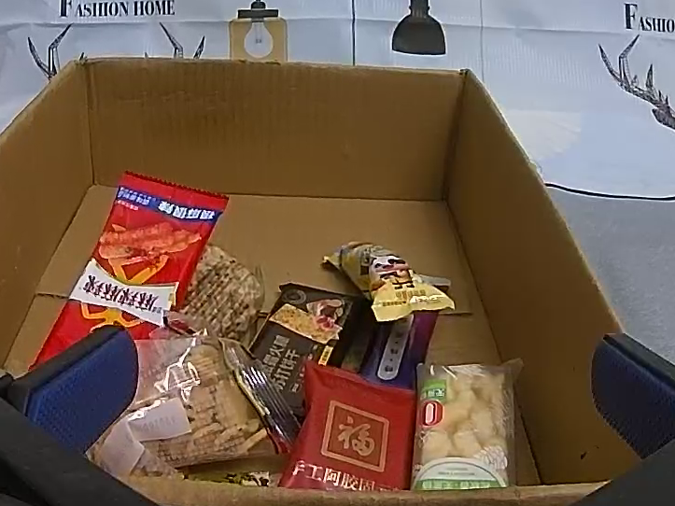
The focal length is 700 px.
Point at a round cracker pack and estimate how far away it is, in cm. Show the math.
Position in the image: (223, 293)
Opposite edges: (190, 282), (261, 308)
Size in pixels = sqrt((261 - 190)^2 + (308 - 282)^2) = 76 px
Actual size: about 4.1 cm
Depth = focal length * actual size / size in pixels = 700 * 4.1 / 76 = 37.8 cm
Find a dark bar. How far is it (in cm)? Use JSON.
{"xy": [302, 335], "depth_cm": 34.8}
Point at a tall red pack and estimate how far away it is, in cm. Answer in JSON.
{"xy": [134, 270], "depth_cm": 34.9}
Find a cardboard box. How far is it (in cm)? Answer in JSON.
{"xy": [494, 190], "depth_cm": 40.0}
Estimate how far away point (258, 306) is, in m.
0.373
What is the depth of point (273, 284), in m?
0.416
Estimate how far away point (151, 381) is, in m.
0.261
